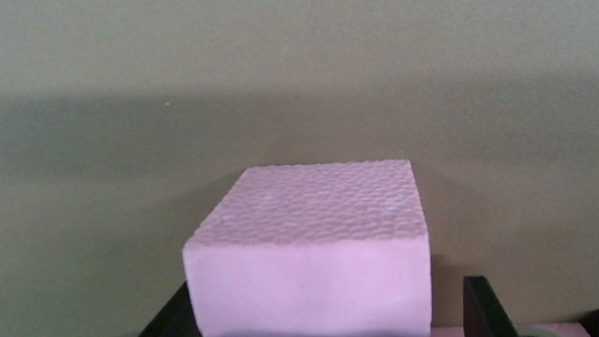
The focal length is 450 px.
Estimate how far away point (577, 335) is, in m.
0.170
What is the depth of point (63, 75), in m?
0.160
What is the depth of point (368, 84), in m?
0.157
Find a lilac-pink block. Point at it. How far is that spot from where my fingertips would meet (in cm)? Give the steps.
Where the fingertips would meet: at (338, 284), depth ≈ 16.4 cm
Lilac-pink block: at (308, 264), depth ≈ 10.5 cm
Ahead = object depth − fingertip depth = 10.5 − 16.4 = -5.9 cm
Right of the fingertips ≈ -0.3 cm
Down from the fingertips ≈ -2.6 cm
Total distance = √(ahead² + right² + down²) = √((-5.9)² + (-0.3)² + (-2.6)²) = 6.5 cm
